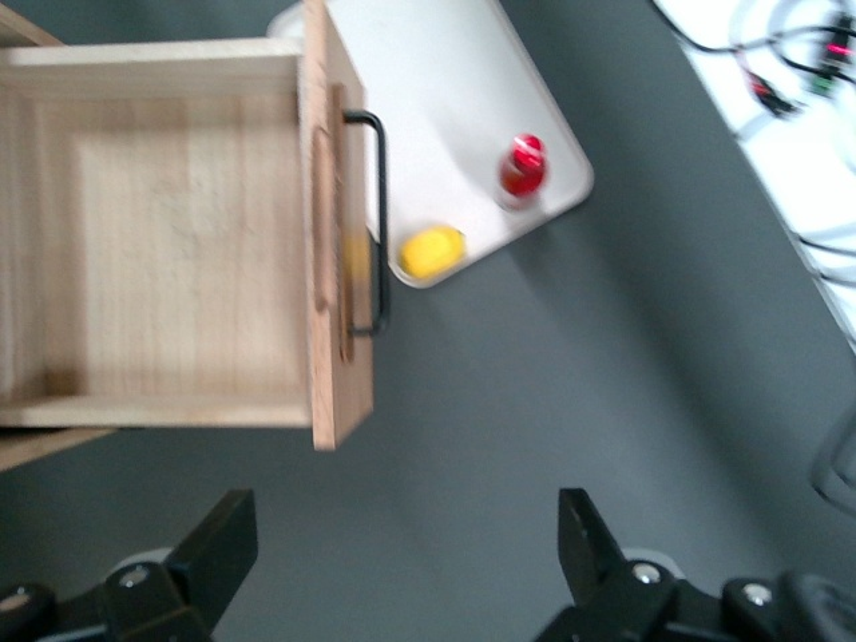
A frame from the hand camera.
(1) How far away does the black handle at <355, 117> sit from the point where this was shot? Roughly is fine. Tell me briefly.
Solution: Seen from the camera, the black handle at <355, 117> lies at a depth of 14 inches.
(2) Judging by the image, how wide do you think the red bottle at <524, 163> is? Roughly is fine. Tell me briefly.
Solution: The red bottle at <524, 163> is approximately 2 inches in width.
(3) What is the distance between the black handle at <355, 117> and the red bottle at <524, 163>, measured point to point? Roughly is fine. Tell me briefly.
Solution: Straight-line distance, the black handle at <355, 117> to the red bottle at <524, 163>: 8 inches.
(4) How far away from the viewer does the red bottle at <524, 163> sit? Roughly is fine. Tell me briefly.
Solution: The red bottle at <524, 163> lies at roughly 20 inches from the camera.
